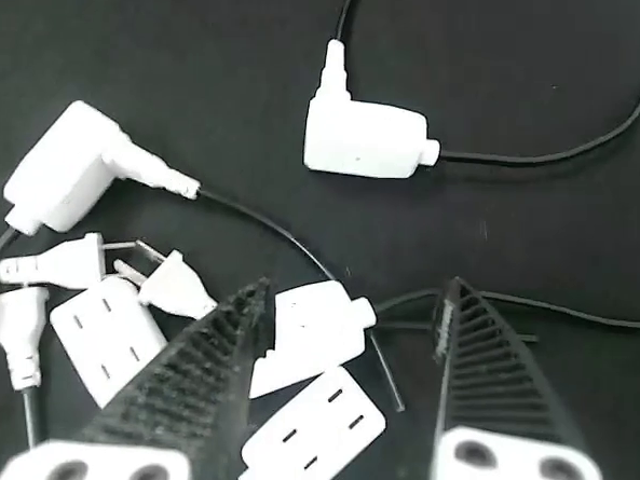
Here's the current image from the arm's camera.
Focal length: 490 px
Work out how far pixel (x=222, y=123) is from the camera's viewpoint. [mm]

230 mm

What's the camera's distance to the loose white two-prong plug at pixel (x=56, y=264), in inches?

8 in

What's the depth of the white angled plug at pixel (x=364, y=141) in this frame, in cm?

20 cm

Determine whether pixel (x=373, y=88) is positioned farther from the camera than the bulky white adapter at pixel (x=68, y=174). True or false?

True

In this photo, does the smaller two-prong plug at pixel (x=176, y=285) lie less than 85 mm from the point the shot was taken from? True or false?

False

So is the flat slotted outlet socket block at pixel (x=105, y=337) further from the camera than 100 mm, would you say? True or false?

True

